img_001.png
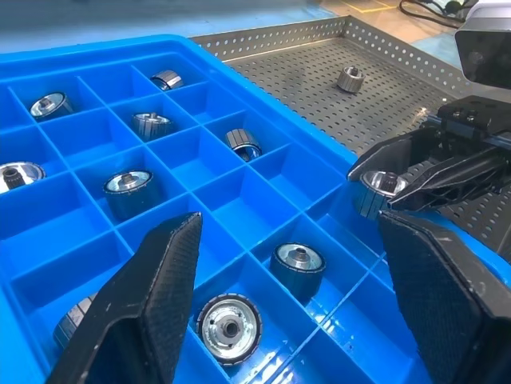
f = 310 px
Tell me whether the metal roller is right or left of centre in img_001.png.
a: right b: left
a

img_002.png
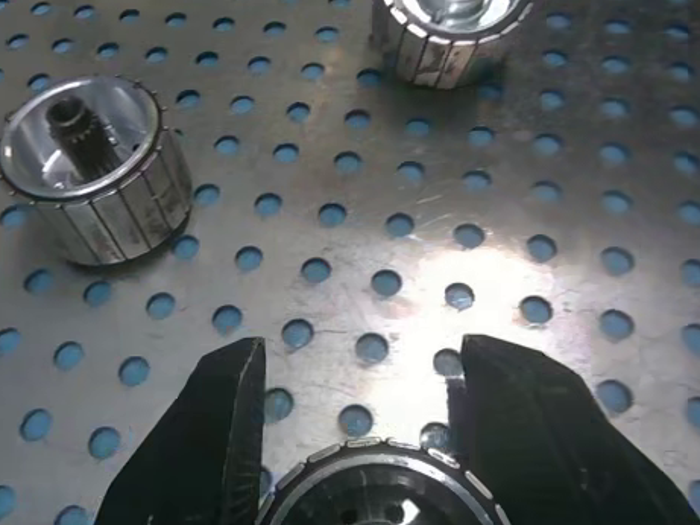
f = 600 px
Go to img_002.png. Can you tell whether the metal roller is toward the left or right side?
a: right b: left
b

